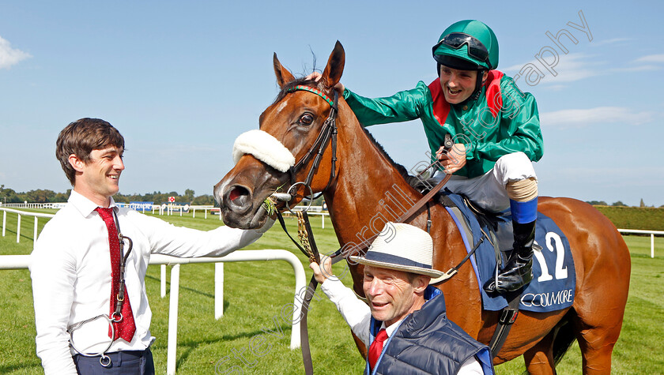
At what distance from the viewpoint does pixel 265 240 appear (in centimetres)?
1681

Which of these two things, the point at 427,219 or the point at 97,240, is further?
the point at 427,219

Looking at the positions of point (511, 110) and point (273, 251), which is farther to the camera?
point (273, 251)

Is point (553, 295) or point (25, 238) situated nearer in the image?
point (553, 295)

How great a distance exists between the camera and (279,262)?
1272 cm

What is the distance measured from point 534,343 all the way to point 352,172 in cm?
179

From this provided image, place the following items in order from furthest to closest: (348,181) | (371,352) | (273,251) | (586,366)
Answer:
(273,251), (586,366), (348,181), (371,352)

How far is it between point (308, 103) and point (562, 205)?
218cm

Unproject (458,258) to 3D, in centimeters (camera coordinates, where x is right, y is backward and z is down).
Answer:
(67, -250, 37)

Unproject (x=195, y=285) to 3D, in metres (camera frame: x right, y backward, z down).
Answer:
(-2.50, -8.72, 1.80)

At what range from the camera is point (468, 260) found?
8.23 ft

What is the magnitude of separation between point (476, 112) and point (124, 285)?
6.65 ft

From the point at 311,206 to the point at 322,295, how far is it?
5.78 meters

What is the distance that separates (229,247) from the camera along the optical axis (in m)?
2.50

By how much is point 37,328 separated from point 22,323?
4445mm

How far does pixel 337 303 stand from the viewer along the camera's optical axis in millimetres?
2164

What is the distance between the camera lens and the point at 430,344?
4.73ft

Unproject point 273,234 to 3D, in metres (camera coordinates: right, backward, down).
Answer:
(-2.33, -18.81, 1.87)

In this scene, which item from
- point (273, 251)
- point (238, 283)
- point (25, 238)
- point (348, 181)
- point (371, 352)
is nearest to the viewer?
point (371, 352)

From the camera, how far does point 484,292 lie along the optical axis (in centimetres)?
248

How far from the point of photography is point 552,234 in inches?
118

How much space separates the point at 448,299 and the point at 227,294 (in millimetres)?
6134

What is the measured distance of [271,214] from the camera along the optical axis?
226 cm
